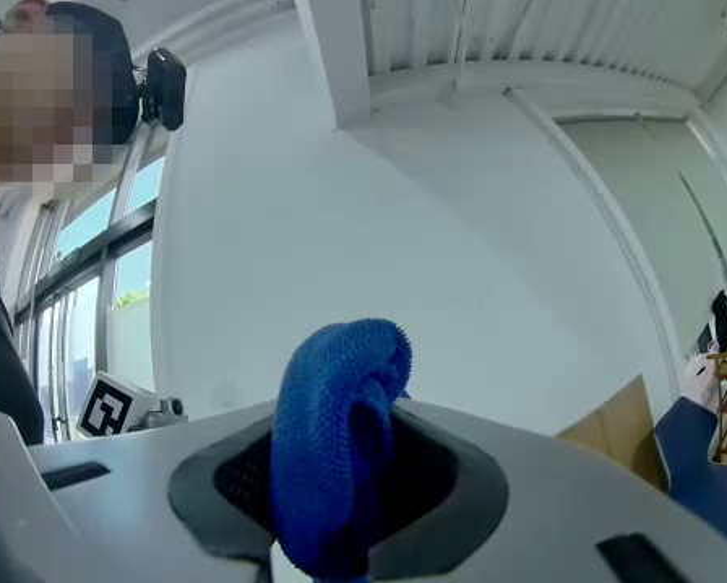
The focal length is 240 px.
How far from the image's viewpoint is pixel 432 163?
1059mm

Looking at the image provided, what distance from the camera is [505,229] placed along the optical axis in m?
0.953

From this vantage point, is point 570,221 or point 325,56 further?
point 570,221

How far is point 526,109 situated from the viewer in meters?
1.145

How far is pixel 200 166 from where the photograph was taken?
1177 mm

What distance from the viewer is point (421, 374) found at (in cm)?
83.2

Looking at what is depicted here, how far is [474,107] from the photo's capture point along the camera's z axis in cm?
116.7

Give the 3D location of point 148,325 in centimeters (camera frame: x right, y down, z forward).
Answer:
(-140.9, 24.4, 127.1)

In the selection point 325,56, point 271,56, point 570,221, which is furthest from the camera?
point 271,56

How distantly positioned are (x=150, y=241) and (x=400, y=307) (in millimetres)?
1931

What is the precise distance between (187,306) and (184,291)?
79 mm

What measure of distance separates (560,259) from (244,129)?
183.7 centimetres

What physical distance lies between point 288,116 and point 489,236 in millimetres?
1302

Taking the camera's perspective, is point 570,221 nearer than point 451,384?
No

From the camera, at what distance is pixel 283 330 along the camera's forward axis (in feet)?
2.950

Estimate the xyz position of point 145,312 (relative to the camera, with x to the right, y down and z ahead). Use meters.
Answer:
(-1.472, 0.162, 1.301)

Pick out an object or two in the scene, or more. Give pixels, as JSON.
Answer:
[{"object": "bunched blue cloth", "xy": [335, 421]}]

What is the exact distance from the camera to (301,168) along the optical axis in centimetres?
109.8
